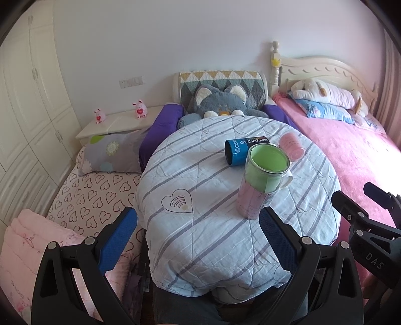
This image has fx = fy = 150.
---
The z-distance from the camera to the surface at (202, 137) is 49 centimeters.
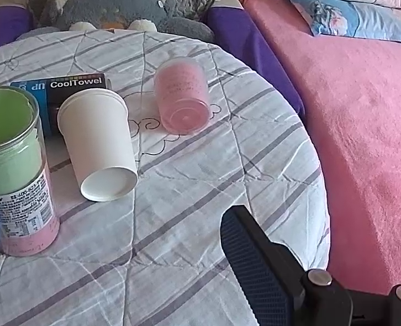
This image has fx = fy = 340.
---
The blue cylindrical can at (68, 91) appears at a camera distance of 33 centimeters.
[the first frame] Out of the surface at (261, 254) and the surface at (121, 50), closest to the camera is the surface at (261, 254).
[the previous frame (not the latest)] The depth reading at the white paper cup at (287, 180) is 30 centimeters.
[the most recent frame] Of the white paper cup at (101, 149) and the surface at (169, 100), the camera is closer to the white paper cup at (101, 149).
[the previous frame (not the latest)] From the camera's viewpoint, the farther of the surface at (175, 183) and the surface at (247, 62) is the surface at (247, 62).
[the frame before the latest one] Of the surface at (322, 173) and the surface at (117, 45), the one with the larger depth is the surface at (117, 45).
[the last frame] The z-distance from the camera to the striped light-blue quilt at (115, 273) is 26 centimeters.
